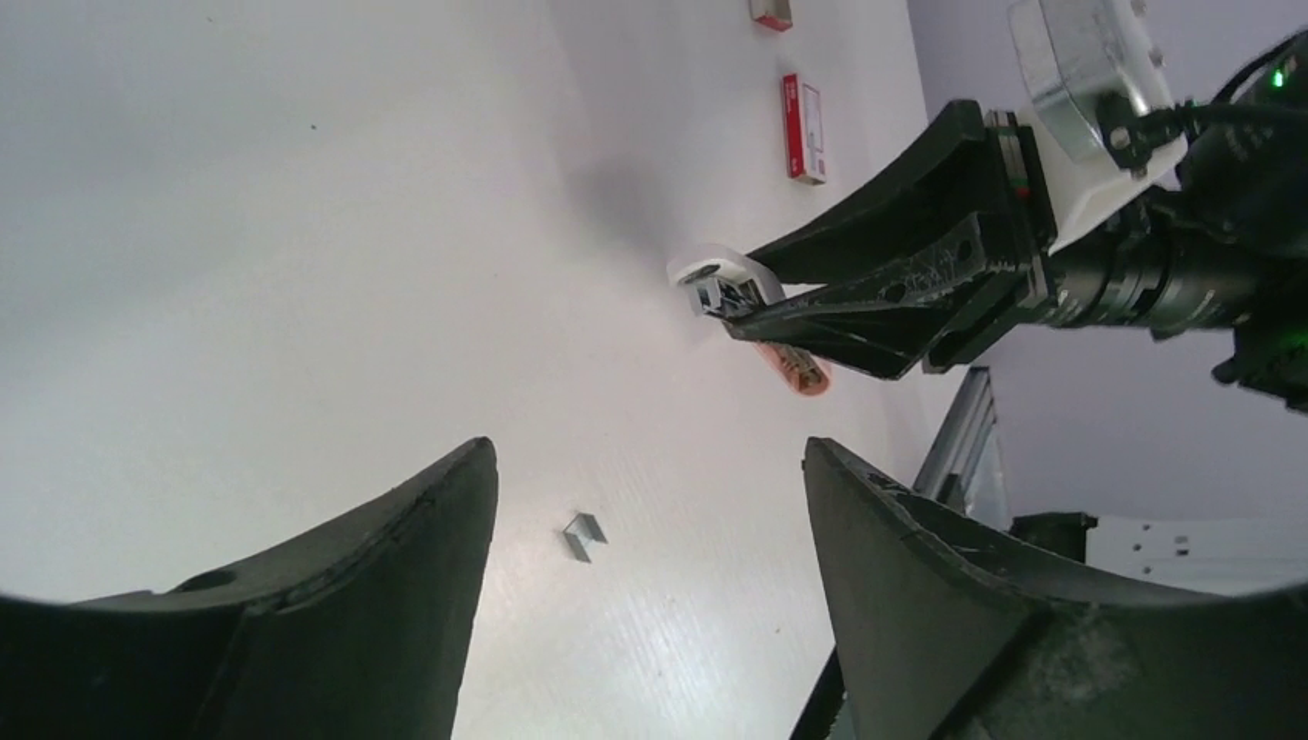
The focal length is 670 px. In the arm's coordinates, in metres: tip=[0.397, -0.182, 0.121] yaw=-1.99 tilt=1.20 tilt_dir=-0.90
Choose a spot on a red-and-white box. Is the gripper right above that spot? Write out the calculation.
Red-and-white box: pixel (805, 147)
Where the gripper would land: (392, 448)
Error right in the image ≈ 0.280 m
Error up in the image ≈ 0.196 m
Image right, in the arm's axes = (cos(yaw), sin(yaw)) = (cos(-1.99), sin(-1.99)) = (-0.407, -0.913)
Image up, in the arm's axes = (-sin(yaw), cos(yaw)) = (0.913, -0.407)
Move = error right × image right + error up × image up = 0.280 × (-0.407, -0.913) + 0.196 × (0.913, -0.407) = (0.065, -0.335) m
Goal = tip + move = (0.397, -0.182) + (0.065, -0.335) = (0.462, -0.517) m
Distance to move = √(0.065² + (-0.335)²) = 0.341 m
Lined up (within 0.02 m)? 0.341 ≥ 0.02, so no
